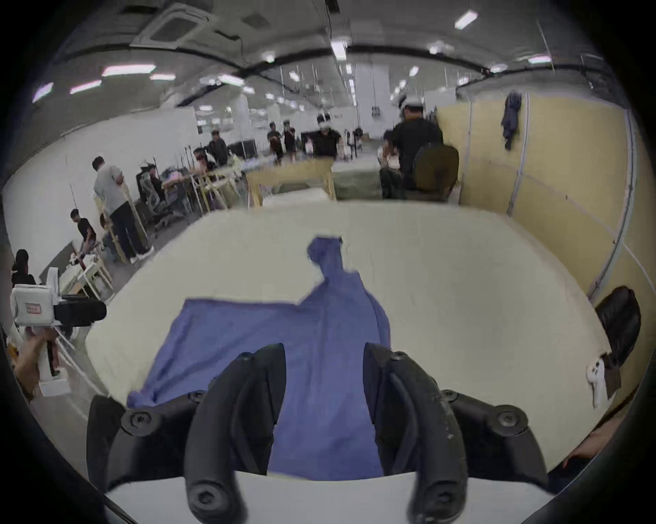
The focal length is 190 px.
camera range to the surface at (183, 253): 74 centimetres
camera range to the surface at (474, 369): 26 centimetres
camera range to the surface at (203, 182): 276 centimetres
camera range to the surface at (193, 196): 314 centimetres
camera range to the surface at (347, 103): 507 centimetres
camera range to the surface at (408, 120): 113 centimetres
